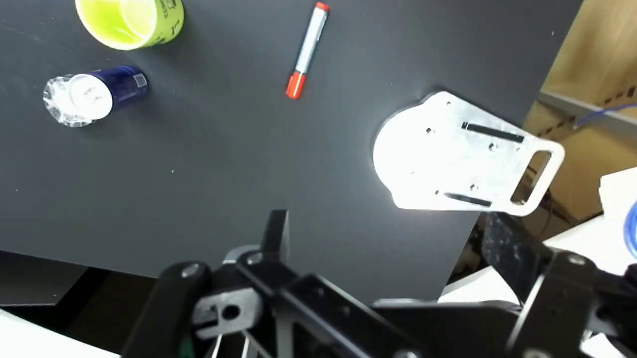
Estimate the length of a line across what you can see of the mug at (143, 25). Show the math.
Actual size ≈ 11.4 cm
Opposite edges: (83, 25), (182, 25)
Size in the image = 182 - 83 = 99 px
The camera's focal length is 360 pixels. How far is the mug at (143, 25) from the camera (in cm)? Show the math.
Depth = focal length * actual size / size in the image = 360 * 11.4 / 99 = 41.5 cm
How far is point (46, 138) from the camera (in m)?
0.557
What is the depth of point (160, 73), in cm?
51.9
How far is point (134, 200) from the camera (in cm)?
60.0
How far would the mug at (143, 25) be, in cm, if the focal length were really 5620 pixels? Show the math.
Depth = focal length * actual size / size in the image = 5620 * 11.4 / 99 = 647.2 cm
